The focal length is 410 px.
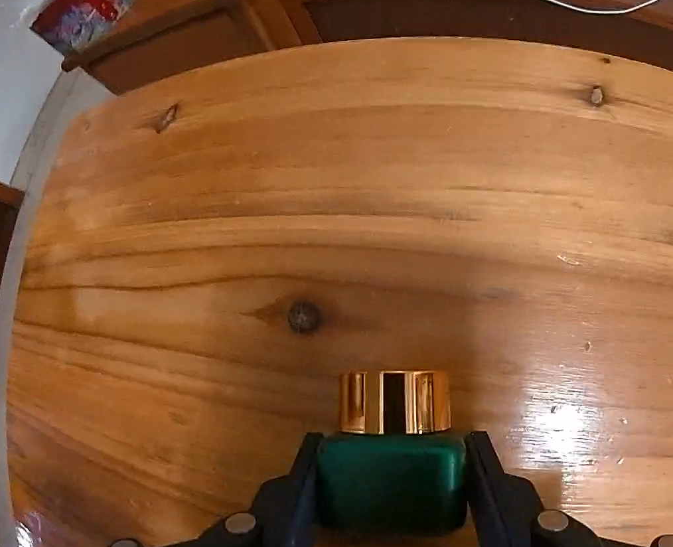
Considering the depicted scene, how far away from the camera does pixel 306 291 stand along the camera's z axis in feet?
0.47

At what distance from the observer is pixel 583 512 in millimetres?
96

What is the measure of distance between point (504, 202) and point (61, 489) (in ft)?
0.81

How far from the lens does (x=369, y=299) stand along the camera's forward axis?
0.14 meters

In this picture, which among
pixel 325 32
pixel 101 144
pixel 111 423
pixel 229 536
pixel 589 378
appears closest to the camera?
pixel 229 536

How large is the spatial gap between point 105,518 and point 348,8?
0.83 m

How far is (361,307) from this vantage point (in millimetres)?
135

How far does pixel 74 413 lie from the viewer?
0.17 metres

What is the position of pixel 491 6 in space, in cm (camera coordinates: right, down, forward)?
(24.7, -49.1, 58.3)

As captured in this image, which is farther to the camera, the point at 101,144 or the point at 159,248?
the point at 101,144

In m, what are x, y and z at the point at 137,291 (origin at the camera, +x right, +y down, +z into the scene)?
(-0.089, 0.005, 0.167)

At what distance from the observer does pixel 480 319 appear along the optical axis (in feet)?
0.40

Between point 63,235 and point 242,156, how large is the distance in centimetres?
12.4

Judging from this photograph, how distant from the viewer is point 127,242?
0.580 feet

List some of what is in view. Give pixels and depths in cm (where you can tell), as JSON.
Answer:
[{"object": "white cable", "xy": [604, 12]}, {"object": "gold cap", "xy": [395, 403], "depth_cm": 9.6}, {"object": "dark wooden sideboard", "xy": [458, 2], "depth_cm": 59.9}, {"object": "table", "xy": [458, 200], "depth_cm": 13.5}, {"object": "red tin", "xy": [85, 8]}]

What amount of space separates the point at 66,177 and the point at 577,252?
272mm

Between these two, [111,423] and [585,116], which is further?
[111,423]

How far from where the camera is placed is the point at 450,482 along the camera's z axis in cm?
8.4
